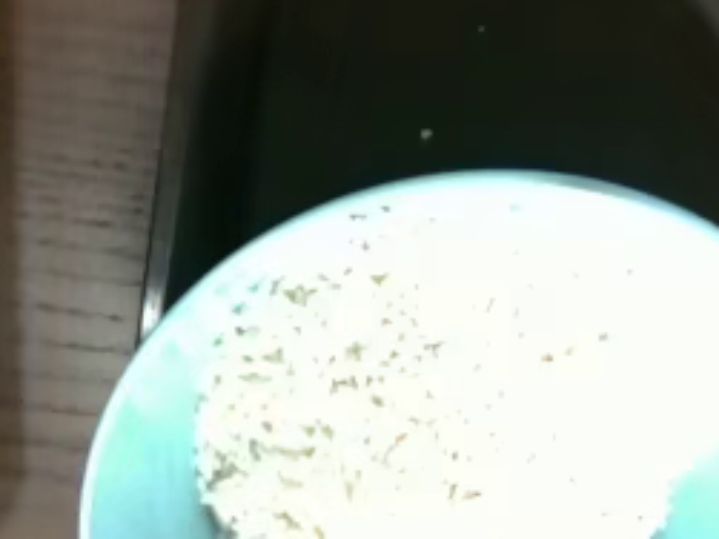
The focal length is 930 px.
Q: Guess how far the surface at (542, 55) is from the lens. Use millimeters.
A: 161
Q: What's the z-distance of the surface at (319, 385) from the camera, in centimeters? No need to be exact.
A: 16
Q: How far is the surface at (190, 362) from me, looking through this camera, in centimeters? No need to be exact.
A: 16
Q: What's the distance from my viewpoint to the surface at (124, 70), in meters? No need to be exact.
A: 0.16
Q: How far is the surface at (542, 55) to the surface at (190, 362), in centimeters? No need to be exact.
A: 8
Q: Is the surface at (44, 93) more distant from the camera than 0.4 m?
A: no
